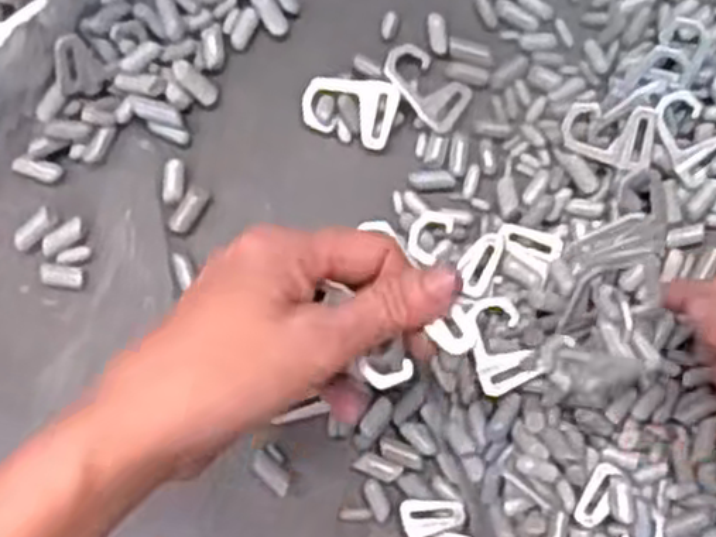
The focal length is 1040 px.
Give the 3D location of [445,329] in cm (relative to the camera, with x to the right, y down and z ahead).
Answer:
(3.1, 2.2, 36.3)

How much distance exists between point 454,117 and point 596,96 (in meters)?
0.068

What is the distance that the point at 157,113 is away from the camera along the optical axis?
48.6 centimetres

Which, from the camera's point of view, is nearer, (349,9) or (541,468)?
(541,468)

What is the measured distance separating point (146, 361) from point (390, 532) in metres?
0.185

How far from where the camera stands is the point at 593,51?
1.567 feet

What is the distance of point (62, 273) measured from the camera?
19.25 inches

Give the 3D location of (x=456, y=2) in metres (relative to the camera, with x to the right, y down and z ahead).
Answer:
(0.046, -0.123, 0.482)

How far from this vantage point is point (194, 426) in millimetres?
326

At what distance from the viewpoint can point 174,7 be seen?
18.97 inches

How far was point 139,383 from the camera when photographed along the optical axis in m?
0.326

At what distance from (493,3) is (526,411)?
189 mm

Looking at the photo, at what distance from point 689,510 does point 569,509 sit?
5.6 cm

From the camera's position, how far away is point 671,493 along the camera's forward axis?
1.472ft

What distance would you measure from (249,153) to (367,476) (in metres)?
0.158

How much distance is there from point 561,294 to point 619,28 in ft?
0.417

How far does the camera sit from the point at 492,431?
44.7 cm

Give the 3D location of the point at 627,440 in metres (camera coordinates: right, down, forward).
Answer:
(0.120, 0.077, 0.449)

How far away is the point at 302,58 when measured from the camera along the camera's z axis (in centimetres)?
49.0
